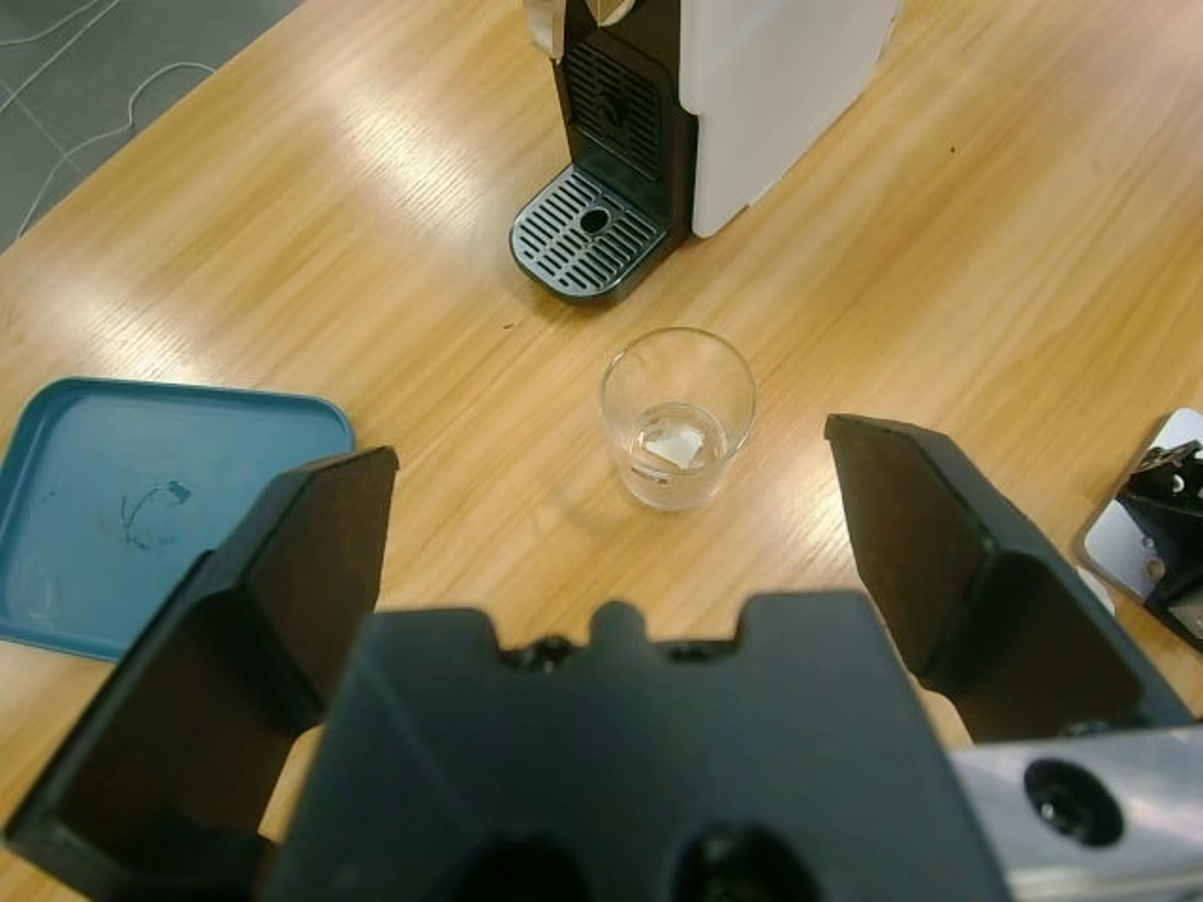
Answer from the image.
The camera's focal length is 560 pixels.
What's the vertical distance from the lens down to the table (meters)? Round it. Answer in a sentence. The camera is at 0.32 m.
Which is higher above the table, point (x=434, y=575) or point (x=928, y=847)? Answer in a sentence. Point (x=928, y=847) is higher.
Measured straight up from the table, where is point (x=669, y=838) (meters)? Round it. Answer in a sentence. Its height is 0.27 m.
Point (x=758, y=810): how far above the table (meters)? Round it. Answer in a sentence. Its height is 0.27 m.
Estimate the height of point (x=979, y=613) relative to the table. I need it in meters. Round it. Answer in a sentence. It's 0.23 m up.
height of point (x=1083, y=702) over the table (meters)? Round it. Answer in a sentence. It's 0.24 m up.
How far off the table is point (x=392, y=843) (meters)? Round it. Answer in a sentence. It's 0.27 m up.
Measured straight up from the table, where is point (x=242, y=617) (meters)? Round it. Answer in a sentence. It's 0.24 m up.
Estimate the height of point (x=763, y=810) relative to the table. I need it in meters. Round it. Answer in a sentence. Its height is 0.27 m.
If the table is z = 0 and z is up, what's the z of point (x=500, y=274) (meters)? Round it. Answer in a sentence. It's 0.00 m up.
